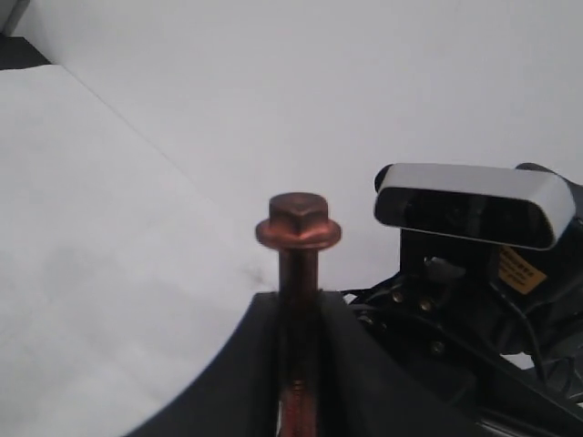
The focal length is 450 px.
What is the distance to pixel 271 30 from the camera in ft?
1.93

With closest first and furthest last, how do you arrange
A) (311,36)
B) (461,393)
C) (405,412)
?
(405,412), (461,393), (311,36)

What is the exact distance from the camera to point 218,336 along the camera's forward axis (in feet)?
1.84

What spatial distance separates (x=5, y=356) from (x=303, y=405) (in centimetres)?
37.3

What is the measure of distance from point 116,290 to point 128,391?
4.43 inches

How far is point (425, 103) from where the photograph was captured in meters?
0.56

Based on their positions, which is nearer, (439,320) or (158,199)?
(439,320)

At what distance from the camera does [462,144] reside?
0.57 m

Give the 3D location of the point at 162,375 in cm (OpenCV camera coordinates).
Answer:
(-13.5, 18.4, 47.1)

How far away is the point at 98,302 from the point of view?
47.7cm

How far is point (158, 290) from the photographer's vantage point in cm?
54.3

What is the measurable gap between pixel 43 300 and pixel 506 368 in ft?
1.37

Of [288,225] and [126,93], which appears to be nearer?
[288,225]

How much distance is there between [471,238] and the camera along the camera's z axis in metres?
0.19

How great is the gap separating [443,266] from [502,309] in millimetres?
29

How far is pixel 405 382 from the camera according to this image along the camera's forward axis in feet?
0.25

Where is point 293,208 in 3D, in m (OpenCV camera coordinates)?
(0.000, 0.002, 0.099)

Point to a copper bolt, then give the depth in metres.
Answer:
[298,237], 0.098 metres
